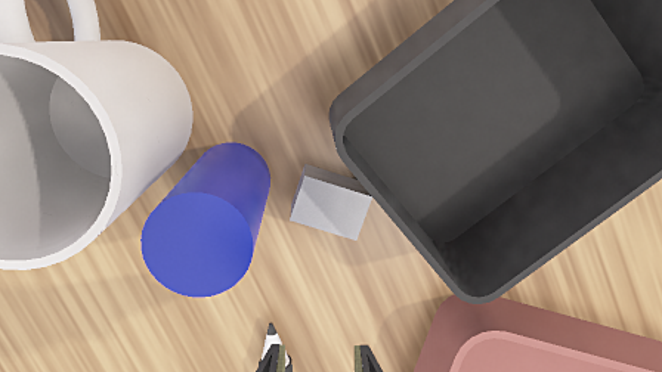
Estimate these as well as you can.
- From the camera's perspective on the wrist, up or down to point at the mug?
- Up
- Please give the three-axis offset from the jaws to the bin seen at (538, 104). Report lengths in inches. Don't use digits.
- Right: four inches; up: three inches; forward: three inches
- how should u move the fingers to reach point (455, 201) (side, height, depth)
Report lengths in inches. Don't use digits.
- Right: three inches; up: one inch; forward: three inches
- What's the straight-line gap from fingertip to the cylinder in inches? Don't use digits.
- Two inches
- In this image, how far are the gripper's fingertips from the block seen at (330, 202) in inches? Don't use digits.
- Three inches
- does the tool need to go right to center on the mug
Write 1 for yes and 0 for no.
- 0
